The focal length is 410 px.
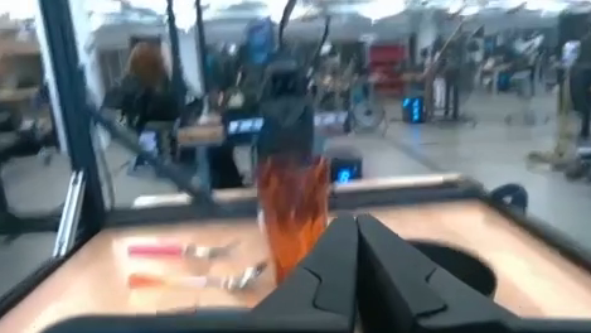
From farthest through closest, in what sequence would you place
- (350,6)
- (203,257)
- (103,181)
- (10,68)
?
(350,6), (10,68), (103,181), (203,257)

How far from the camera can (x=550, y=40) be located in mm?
4503

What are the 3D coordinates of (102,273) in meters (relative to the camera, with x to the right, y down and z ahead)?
(-0.289, 0.161, 0.623)

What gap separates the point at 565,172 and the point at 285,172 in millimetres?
3847

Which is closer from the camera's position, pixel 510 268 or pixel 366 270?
pixel 366 270

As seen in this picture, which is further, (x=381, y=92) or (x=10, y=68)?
(x=381, y=92)

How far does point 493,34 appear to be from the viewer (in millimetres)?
4509

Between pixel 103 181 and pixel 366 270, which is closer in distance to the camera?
pixel 366 270

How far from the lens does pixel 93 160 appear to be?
30.04 inches

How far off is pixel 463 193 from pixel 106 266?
0.65 m

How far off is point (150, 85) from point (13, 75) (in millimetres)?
1815

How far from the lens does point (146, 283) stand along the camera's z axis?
586 millimetres

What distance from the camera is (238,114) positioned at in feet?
2.03

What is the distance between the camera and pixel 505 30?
4496 mm

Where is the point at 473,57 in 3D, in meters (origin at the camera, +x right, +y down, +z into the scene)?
(2.042, -1.251, 4.573)

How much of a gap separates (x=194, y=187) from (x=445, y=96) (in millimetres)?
4402

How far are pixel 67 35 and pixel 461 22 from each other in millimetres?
4596

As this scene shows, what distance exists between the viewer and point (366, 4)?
14.318ft

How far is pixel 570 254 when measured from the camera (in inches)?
20.98

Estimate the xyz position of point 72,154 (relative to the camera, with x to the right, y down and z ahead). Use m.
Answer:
(-0.398, -0.021, 0.745)

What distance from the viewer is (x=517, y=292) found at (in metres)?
0.46

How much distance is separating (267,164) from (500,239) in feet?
1.24

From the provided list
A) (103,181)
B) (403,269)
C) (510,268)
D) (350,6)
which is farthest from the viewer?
(350,6)
